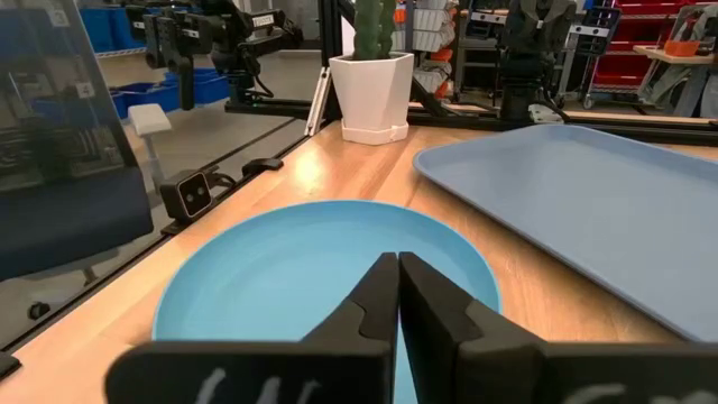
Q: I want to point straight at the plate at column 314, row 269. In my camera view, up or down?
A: down
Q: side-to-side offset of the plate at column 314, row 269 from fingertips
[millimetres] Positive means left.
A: 54
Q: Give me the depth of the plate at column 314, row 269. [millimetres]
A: 336
